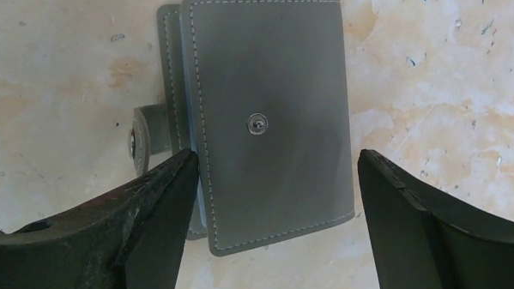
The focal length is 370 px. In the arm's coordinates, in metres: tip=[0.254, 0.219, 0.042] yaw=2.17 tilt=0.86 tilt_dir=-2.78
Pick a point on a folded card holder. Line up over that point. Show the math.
Folded card holder: at (269, 103)
Spot straight below the gripper: (275, 152)
Offset right in the image ≈ -0.003 m
Offset up in the image ≈ 0.020 m
Image right, in the arm's axes = (cos(yaw), sin(yaw)) = (cos(2.17), sin(2.17)) = (-0.564, 0.826)
Image up, in the arm's axes = (-sin(yaw), cos(yaw)) = (-0.826, -0.564)
Move = offset right × image right + offset up × image up = -0.003 × (-0.564, 0.826) + 0.020 × (-0.826, -0.564) = (-0.015, -0.014) m
Goal = tip + move = (0.254, 0.219) + (-0.015, -0.014) = (0.239, 0.205) m
Length of the move = √((-0.015)² + (-0.014)²) = 0.021 m
Already lined up (within 0.02 m)? 0.021 ≥ 0.02, so no
